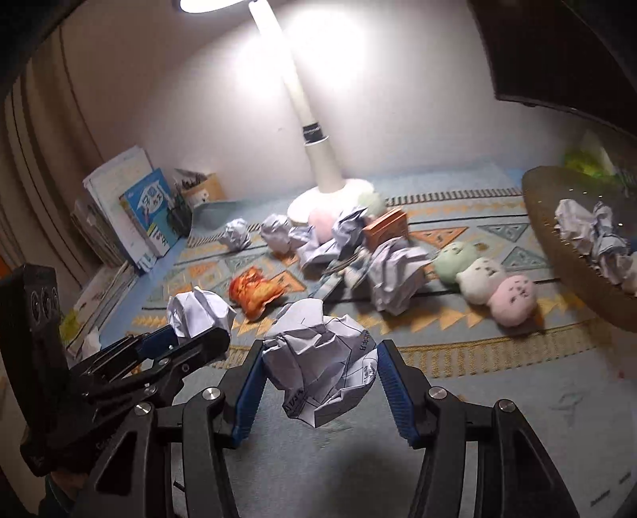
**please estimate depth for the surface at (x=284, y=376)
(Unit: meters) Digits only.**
0.103

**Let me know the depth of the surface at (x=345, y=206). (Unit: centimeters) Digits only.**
33.4

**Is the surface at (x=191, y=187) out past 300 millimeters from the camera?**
Yes.

